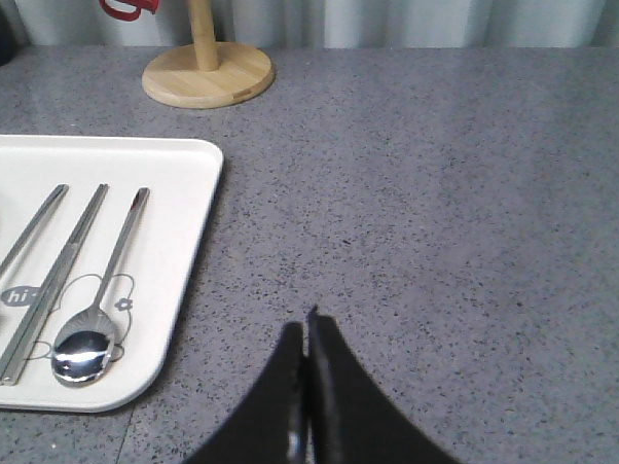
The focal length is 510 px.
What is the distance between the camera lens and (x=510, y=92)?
21.87 inches

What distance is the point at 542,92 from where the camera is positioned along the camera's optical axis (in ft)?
1.820

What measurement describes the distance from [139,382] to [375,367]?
13.8cm

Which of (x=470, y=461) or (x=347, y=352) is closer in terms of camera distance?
(x=347, y=352)

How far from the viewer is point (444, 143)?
19.08 inches

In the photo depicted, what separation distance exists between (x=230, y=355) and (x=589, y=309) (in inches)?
9.30

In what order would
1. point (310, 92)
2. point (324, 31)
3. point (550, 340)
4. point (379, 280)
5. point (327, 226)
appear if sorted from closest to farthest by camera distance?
point (550, 340), point (379, 280), point (327, 226), point (310, 92), point (324, 31)

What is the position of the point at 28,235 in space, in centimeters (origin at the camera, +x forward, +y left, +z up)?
(38.7, 21.5, -0.2)

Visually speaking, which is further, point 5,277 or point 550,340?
point 5,277

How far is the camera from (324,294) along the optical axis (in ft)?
1.150

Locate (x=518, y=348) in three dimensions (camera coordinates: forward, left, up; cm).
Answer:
(32.0, -12.9, -7.2)

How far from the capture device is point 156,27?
0.646 m

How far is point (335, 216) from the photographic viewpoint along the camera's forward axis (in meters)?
0.409

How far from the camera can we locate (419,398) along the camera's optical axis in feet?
0.967

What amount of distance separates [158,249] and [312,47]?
38.2 centimetres

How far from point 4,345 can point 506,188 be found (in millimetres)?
393

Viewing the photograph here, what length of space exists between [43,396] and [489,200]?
35.1cm

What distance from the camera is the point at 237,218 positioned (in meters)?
0.407

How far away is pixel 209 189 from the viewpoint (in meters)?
0.426

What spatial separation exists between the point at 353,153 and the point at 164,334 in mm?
246

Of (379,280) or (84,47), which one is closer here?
(379,280)

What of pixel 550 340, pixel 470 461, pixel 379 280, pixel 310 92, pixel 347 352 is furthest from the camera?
pixel 310 92

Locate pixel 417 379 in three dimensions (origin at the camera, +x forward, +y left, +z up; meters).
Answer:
(0.304, -0.064, -0.087)
